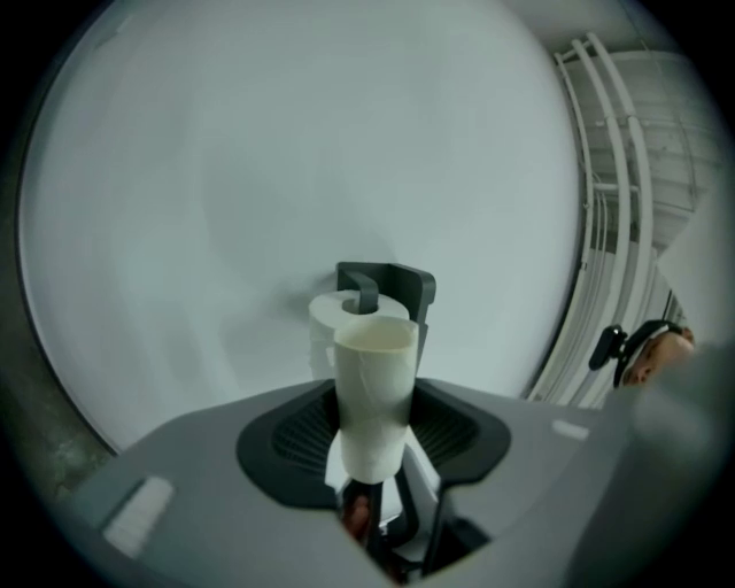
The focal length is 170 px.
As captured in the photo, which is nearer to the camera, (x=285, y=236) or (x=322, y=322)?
(x=322, y=322)

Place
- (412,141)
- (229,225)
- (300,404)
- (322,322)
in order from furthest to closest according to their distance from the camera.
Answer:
(412,141)
(229,225)
(322,322)
(300,404)

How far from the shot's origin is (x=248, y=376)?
0.734 ft

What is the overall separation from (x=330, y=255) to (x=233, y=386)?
0.26 metres

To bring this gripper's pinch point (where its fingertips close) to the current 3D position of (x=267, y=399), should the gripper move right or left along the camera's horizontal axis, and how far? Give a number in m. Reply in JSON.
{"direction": "left", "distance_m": 0.051}

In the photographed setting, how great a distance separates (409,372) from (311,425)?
0.05 metres

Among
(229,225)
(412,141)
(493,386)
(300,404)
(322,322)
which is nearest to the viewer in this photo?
(300,404)

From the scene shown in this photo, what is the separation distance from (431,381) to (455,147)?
360mm

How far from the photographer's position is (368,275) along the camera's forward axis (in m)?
0.24

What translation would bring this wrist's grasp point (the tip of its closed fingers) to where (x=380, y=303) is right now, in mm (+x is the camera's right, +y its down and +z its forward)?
(5, -42, 77)

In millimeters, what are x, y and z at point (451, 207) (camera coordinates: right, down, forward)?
(141, -147, 260)

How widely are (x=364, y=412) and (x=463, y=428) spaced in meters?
0.04

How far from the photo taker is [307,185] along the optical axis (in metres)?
0.19

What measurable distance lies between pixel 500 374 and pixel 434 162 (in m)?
0.66

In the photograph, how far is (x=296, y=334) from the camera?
0.23 m

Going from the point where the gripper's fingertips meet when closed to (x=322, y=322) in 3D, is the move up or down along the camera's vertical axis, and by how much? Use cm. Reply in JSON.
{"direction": "up", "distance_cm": 2.9}

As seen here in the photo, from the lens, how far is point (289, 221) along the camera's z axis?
0.641ft

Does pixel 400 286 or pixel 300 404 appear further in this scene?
pixel 400 286

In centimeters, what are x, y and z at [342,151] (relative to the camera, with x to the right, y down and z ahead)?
(-3.4, -18.9, 19.0)

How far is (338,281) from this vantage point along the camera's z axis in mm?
233

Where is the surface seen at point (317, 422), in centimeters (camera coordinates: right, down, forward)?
(-2.4, 5.9, 6.7)

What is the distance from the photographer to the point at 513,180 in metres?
0.29

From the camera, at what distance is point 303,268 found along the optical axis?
0.22m

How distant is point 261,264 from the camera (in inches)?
7.74

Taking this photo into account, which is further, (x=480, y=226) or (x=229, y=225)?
(x=480, y=226)

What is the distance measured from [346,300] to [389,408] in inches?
4.66

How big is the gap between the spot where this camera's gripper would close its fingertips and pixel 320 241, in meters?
0.17
